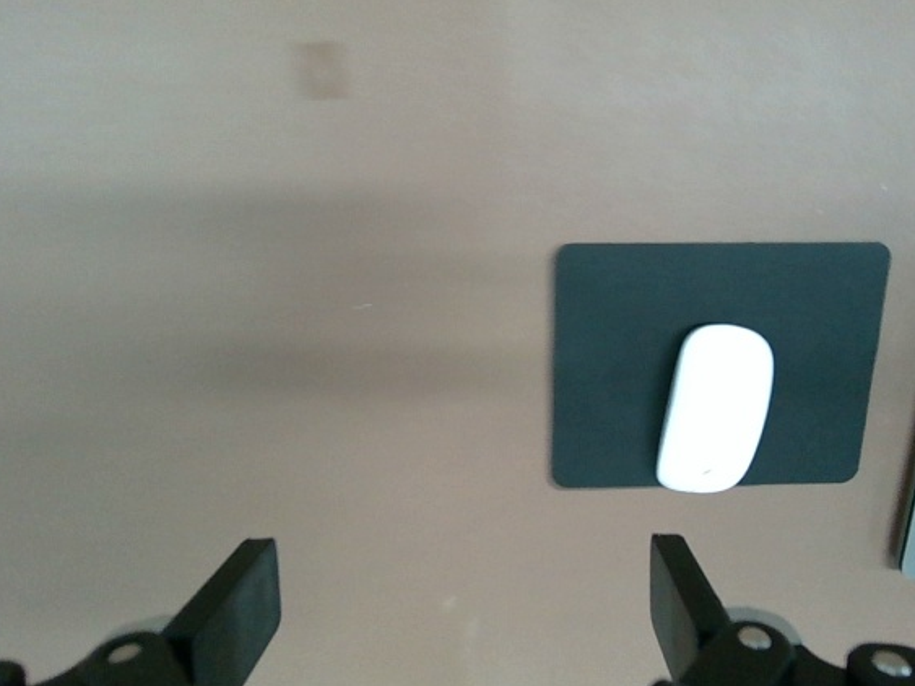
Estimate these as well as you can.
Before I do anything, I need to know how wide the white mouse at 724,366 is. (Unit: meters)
Approximately 0.059 meters
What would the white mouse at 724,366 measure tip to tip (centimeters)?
Approximately 10.9 centimeters
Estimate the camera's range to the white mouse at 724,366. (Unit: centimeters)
Approximately 37.7 centimeters
